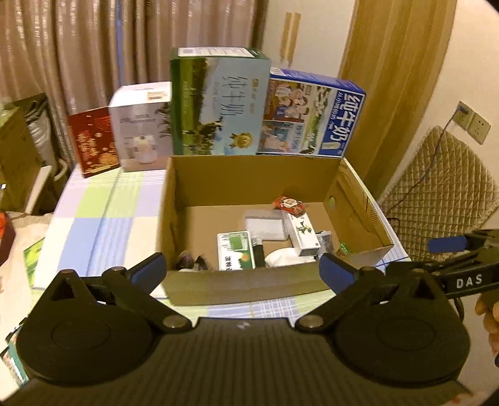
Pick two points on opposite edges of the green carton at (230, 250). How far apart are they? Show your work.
Physical size ≈ 5.6 cm
Edge pixels: (217, 252), (251, 249)
Size in the image = √((251 − 217)² + (252 − 249)²) = 34 px
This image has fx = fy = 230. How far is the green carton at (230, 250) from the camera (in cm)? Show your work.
Depth = focal length × physical size / size in the image = 230 × 5.6 / 34 = 37.9 cm
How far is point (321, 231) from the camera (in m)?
0.43
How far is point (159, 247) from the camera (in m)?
0.26
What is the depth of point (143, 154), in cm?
49.3
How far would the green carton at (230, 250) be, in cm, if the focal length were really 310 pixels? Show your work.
Depth = focal length × physical size / size in the image = 310 × 5.6 / 34 = 51.1 cm
